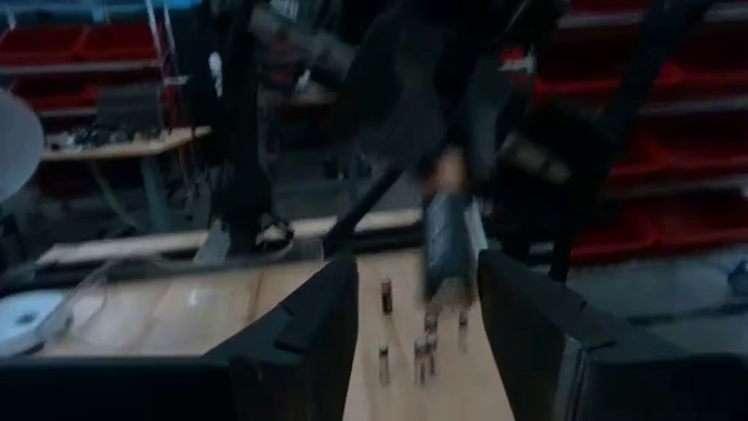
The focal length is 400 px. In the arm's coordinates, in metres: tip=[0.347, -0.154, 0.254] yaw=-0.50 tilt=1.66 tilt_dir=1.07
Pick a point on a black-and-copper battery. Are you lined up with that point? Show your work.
Black-and-copper battery: at (387, 298)
Going straight down, the gripper lands: below the picture
Offset right in the picture ≈ 0.002 m
Offset up in the picture ≈ 0.380 m
Picture right, in the arm's axes = (cos(yaw), sin(yaw)) = (cos(-0.50), sin(-0.50)) = (0.878, -0.479)
Picture up, in the arm's axes = (-sin(yaw), cos(yaw)) = (0.479, 0.878)
Move = offset right × picture right + offset up × picture up = 0.002 × (0.878, -0.479) + 0.380 × (0.479, 0.878) = (0.184, 0.333) m
New position = tip + move = (0.347, -0.154) + (0.184, 0.333) = (0.531, 0.179) m
Length of the move = √(0.184² + 0.333²) = 0.380 m
Lined up (within 0.02 m)? 0.380 ≥ 0.02, so no
